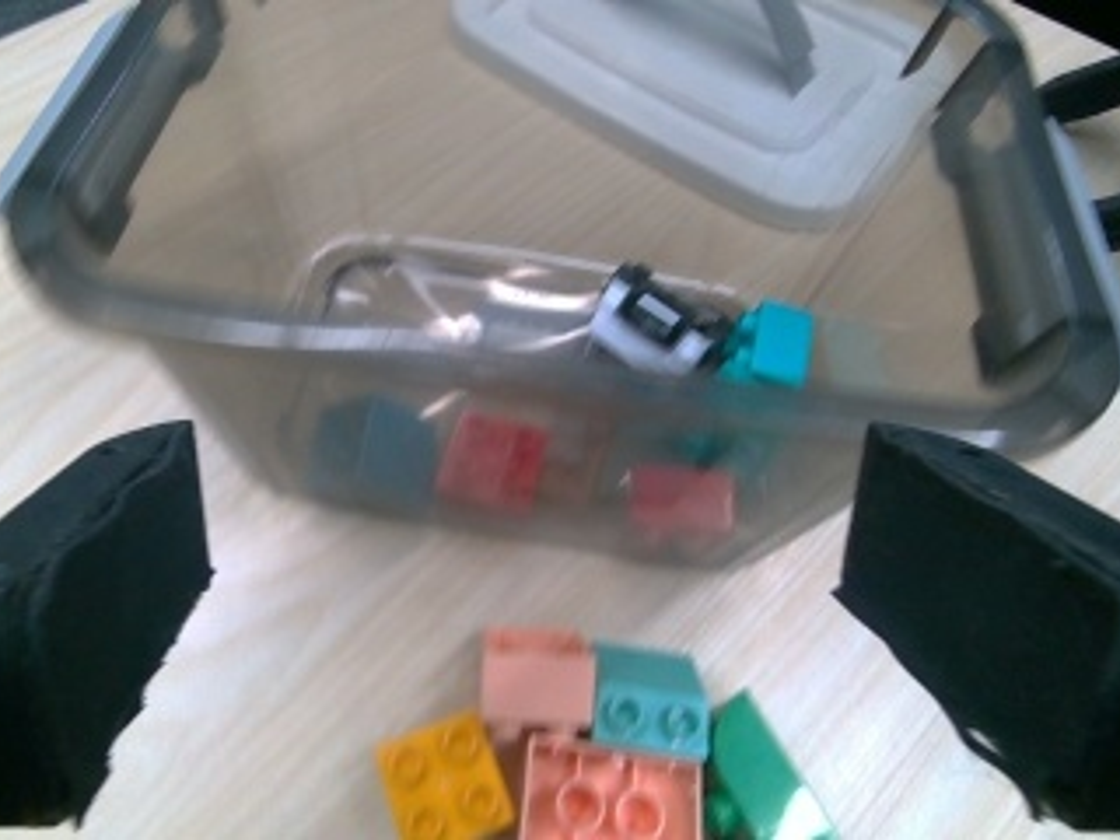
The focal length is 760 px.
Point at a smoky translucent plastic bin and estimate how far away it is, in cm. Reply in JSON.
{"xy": [334, 204], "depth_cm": 31.8}
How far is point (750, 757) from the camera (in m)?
0.20
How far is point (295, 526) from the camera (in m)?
0.27
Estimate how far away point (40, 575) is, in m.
0.06
